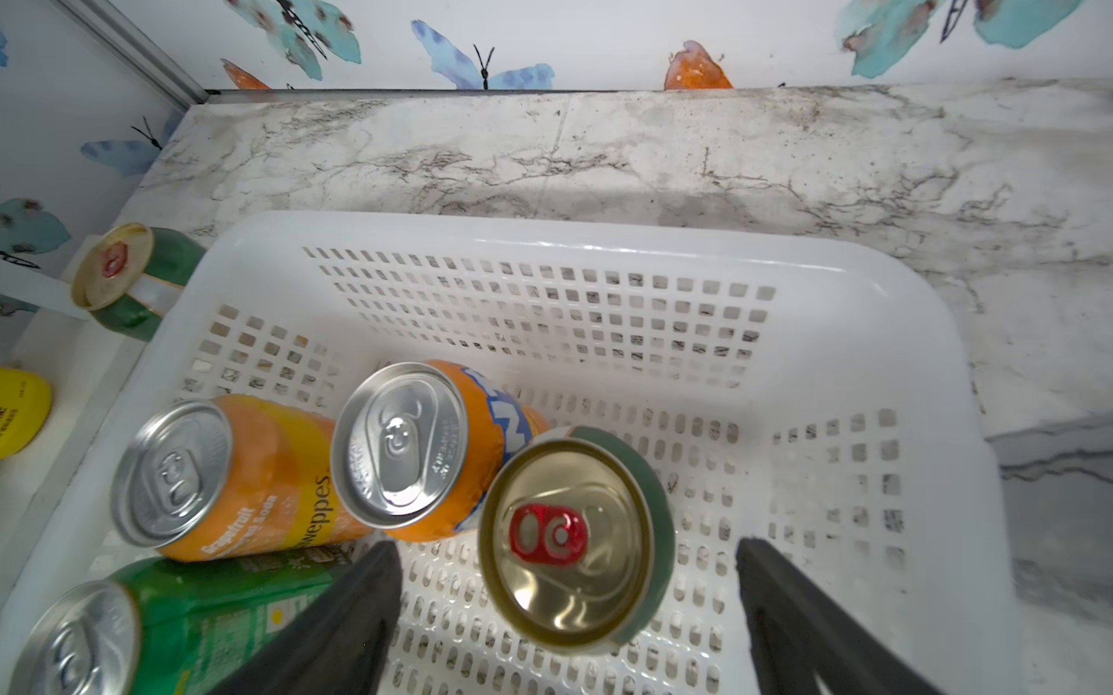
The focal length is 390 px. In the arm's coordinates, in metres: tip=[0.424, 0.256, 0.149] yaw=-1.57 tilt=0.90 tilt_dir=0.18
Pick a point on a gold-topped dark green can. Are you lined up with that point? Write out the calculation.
Gold-topped dark green can: pixel (569, 601)
Where the gripper would land, going straight down: (575, 561)
Error right in the picture ≈ -0.002 m
Error up in the picture ≈ -0.009 m
Picture right, in the arm's axes = (cos(yaw), sin(yaw)) = (cos(-1.57), sin(-1.57)) = (0.001, -1.000)
Picture up, in the arm's axes = (-sin(yaw), cos(yaw)) = (1.000, 0.001)
Move = error right · picture right + error up · picture up = -0.002 · (0.001, -1.000) + (-0.009) · (1.000, 0.001) = (-0.009, 0.002) m
Goal = tip + move = (0.424, 0.256) + (-0.009, 0.002) = (0.415, 0.258) m
Distance to move = √((-0.009)² + 0.002²) = 0.009 m
Lined up (within 0.02 m)? 0.009 < 0.02, so yes
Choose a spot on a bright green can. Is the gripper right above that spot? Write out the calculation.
Bright green can: pixel (181, 625)
Where the gripper would land, going straight down: (575, 561)
Error right in the picture ≈ -0.150 m
Error up in the picture ≈ -0.024 m
Picture right, in the arm's axes = (cos(yaw), sin(yaw)) = (cos(-1.57), sin(-1.57)) = (0.001, -1.000)
Picture up, in the arm's axes = (-sin(yaw), cos(yaw)) = (1.000, 0.001)
Move = error right · picture right + error up · picture up = -0.150 · (0.001, -1.000) + (-0.024) · (1.000, 0.001) = (-0.024, 0.150) m
Goal = tip + move = (0.424, 0.256) + (-0.024, 0.150) = (0.400, 0.406) m
Distance to move = √((-0.024)² + 0.150²) = 0.152 m
Lined up (within 0.02 m)? 0.152 ≥ 0.02, so no
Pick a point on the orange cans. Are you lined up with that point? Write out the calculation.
Orange cans: pixel (397, 445)
Where the gripper would land, going straight down: (575, 561)
Error right in the picture ≈ -0.063 m
Error up in the picture ≈ 0.032 m
Picture right, in the arm's axes = (cos(yaw), sin(yaw)) = (cos(-1.57), sin(-1.57)) = (0.001, -1.000)
Picture up, in the arm's axes = (-sin(yaw), cos(yaw)) = (1.000, 0.001)
Move = error right · picture right + error up · picture up = -0.063 · (0.001, -1.000) + 0.032 · (1.000, 0.001) = (0.032, 0.063) m
Goal = tip + move = (0.424, 0.256) + (0.032, 0.063) = (0.456, 0.319) m
Distance to move = √(0.032² + 0.063²) = 0.071 m
Lined up (within 0.02 m)? 0.071 ≥ 0.02, so no
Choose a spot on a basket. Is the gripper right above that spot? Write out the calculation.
Basket: pixel (541, 241)
Where the gripper would land, going straight down: (575, 561)
Error right in the picture ≈ -0.017 m
Error up in the picture ≈ 0.117 m
Picture right, in the arm's axes = (cos(yaw), sin(yaw)) = (cos(-1.57), sin(-1.57)) = (0.001, -1.000)
Picture up, in the arm's axes = (-sin(yaw), cos(yaw)) = (1.000, 0.001)
Move = error right · picture right + error up · picture up = -0.017 · (0.001, -1.000) + 0.117 · (1.000, 0.001) = (0.117, 0.017) m
Goal = tip + move = (0.424, 0.256) + (0.117, 0.017) = (0.541, 0.273) m
Distance to move = √(0.117² + 0.017²) = 0.118 m
Lined up (within 0.02 m)? 0.118 ≥ 0.02, so no
